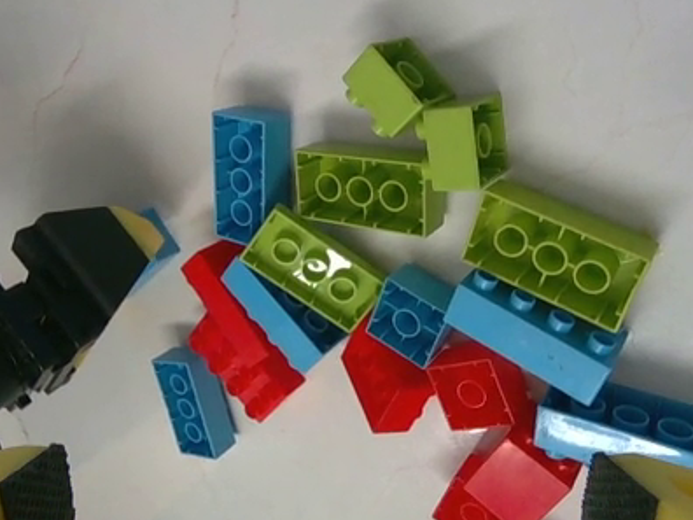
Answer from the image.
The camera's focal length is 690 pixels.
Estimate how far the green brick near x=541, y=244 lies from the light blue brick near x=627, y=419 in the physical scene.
77mm
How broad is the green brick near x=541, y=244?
36mm
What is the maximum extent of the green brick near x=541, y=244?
62mm
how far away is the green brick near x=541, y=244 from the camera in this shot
256mm
